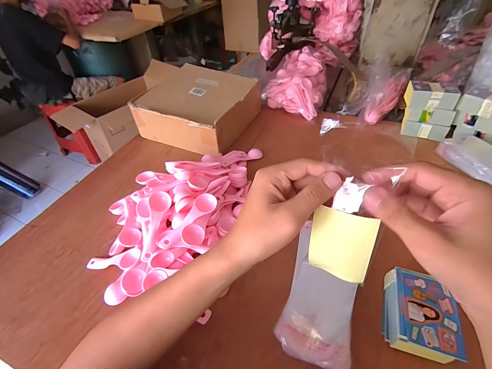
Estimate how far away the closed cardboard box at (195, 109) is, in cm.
70.8
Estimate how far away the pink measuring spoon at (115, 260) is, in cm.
41.5
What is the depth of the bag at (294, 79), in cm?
81.1
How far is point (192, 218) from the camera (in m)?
0.40
